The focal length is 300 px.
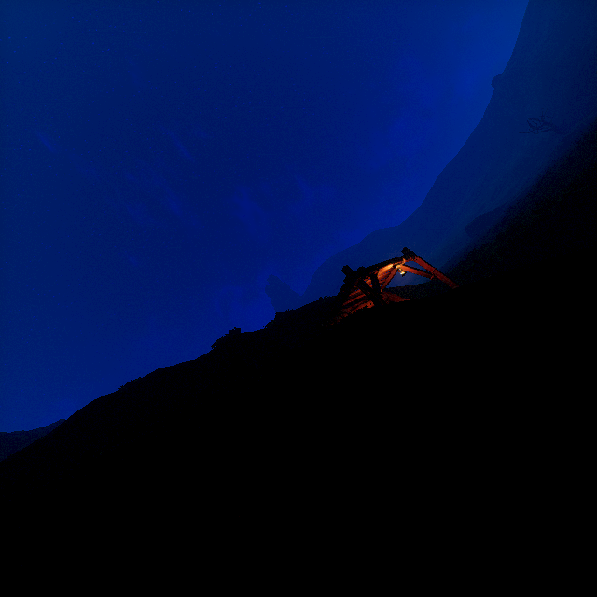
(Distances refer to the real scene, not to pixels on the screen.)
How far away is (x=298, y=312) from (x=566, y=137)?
49.6m

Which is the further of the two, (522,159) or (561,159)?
(522,159)

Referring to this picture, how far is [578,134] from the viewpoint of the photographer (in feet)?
121

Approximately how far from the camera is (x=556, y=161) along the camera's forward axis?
3434cm

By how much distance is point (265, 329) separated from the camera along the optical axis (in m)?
14.6

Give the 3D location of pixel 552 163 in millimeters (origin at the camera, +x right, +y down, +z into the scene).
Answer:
(31880, -16905, 37438)

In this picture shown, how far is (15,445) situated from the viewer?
26.1 m

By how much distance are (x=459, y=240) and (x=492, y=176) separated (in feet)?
97.1

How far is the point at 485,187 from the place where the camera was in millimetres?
76188

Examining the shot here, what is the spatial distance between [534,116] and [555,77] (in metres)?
8.03

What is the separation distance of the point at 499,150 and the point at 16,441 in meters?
106

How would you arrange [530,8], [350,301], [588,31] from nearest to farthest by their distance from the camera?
[350,301]
[588,31]
[530,8]

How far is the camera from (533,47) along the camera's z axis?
6569cm

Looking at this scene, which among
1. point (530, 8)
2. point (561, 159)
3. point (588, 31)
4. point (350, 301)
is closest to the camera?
point (350, 301)

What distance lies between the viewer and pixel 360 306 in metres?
12.7

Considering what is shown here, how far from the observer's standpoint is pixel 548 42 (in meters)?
58.4

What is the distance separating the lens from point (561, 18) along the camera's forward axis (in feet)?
187

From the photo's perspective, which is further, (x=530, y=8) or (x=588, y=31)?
(x=530, y=8)

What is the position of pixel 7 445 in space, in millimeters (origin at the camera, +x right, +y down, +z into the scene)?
(-25264, 12774, 25953)

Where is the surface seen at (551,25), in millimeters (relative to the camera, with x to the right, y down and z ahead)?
(50323, -54215, 59312)

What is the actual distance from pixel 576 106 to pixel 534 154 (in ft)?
32.0

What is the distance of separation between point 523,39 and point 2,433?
384 ft

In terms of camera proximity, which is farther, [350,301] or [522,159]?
[522,159]
